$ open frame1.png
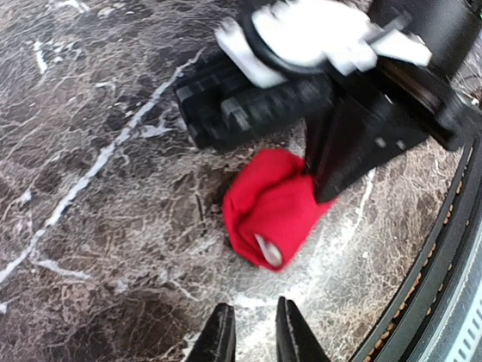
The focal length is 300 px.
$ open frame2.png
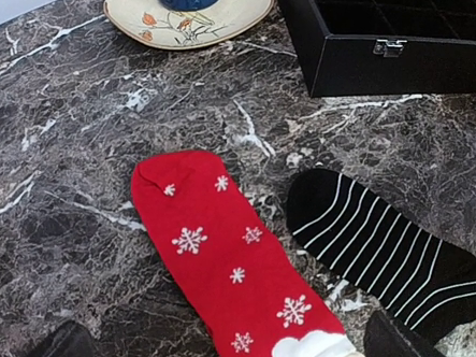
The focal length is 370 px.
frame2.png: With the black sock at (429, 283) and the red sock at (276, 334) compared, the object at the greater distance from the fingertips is the black sock.
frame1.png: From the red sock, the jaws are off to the left as seen in the photo.
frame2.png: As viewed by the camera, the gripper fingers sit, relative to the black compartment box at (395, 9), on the left.
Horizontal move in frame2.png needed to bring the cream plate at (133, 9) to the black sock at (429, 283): right.
